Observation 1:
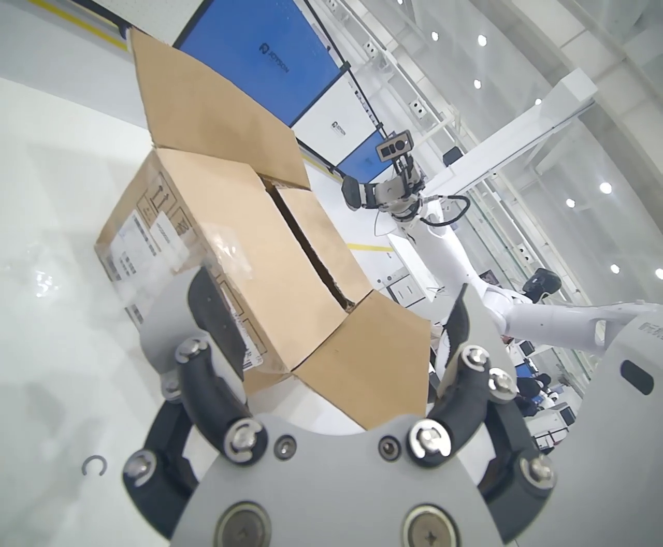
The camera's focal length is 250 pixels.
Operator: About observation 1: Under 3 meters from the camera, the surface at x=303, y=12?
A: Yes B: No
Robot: A: Yes
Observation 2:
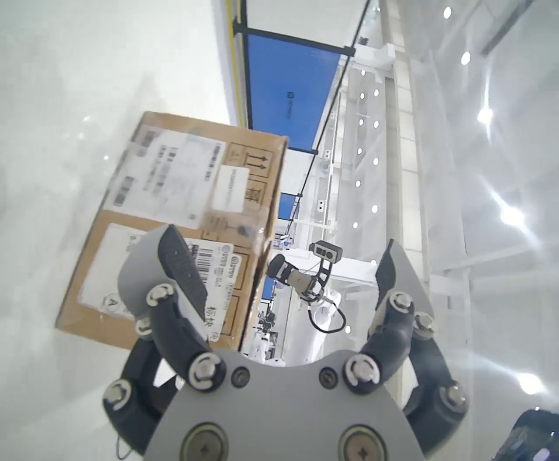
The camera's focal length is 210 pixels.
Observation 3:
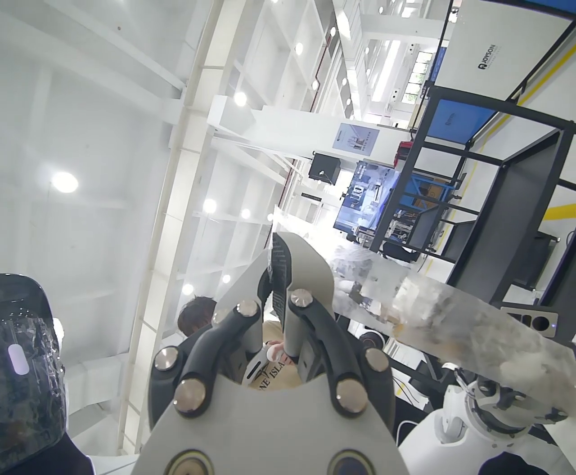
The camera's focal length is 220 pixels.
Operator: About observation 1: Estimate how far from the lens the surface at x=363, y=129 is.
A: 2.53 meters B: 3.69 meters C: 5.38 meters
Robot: B: 3.69 meters
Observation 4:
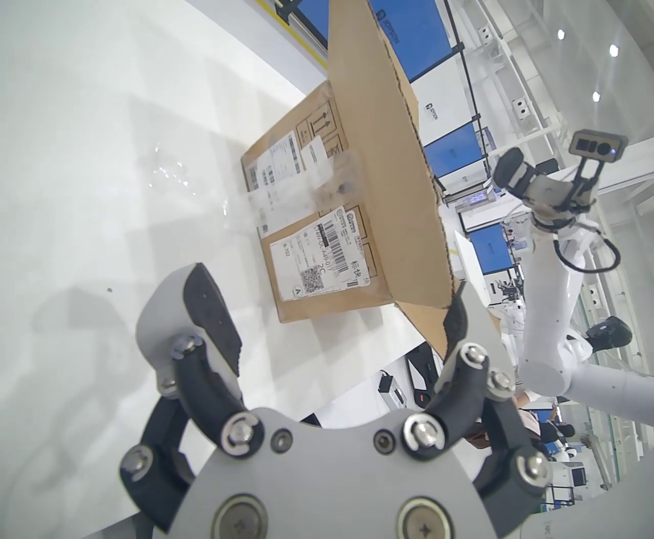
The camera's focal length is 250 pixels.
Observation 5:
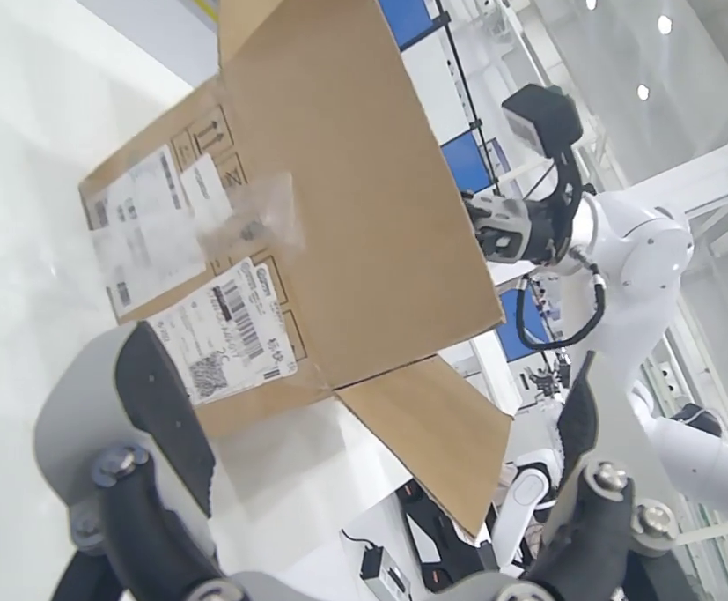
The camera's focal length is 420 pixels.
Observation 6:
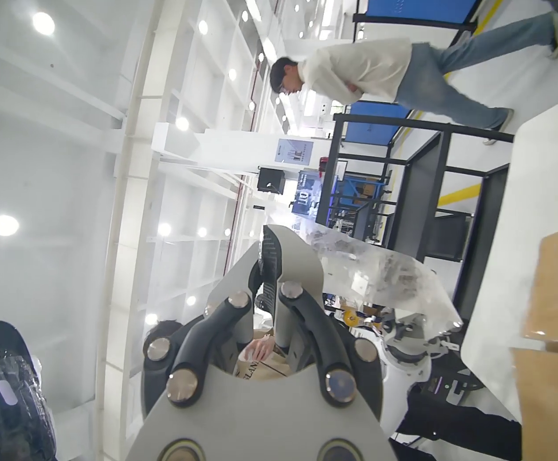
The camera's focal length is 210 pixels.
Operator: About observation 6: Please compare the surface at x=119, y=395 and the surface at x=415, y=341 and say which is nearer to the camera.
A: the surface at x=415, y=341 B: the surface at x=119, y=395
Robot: A: the surface at x=415, y=341
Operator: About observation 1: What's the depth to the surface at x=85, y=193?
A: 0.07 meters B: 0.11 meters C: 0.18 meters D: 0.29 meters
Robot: D: 0.29 meters
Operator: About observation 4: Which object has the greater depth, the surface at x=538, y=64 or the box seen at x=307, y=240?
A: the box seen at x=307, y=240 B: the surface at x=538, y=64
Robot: B: the surface at x=538, y=64
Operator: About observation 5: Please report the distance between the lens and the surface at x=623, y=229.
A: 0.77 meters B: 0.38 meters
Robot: B: 0.38 meters
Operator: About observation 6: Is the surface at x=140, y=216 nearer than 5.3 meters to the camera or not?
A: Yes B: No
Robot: A: Yes
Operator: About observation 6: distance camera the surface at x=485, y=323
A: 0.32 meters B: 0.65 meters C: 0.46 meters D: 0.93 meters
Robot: C: 0.46 meters
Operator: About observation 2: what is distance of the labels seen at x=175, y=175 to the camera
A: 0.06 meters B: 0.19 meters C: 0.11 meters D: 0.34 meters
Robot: B: 0.19 meters
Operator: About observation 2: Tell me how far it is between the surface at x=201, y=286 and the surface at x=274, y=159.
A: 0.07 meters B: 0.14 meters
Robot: B: 0.14 meters
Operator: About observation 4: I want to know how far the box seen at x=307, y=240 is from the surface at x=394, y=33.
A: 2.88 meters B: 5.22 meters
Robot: A: 2.88 meters
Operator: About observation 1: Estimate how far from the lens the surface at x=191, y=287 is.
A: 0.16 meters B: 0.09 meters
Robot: B: 0.09 meters
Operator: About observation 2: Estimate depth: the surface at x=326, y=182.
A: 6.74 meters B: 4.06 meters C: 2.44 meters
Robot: A: 6.74 meters
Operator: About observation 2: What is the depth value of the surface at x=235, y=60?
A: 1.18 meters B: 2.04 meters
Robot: B: 2.04 meters
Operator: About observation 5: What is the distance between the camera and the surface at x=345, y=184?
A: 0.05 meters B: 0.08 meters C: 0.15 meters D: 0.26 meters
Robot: D: 0.26 meters
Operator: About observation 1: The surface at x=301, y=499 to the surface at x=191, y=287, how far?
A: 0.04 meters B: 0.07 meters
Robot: B: 0.07 meters
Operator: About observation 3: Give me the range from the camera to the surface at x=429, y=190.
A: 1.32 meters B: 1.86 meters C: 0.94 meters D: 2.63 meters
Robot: D: 2.63 meters
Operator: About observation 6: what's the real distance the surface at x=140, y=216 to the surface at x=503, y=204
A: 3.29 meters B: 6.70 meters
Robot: A: 3.29 meters
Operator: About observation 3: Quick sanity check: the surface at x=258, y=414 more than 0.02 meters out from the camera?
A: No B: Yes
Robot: B: Yes
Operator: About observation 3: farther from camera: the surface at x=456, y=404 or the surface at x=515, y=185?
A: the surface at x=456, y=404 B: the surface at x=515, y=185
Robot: B: the surface at x=515, y=185
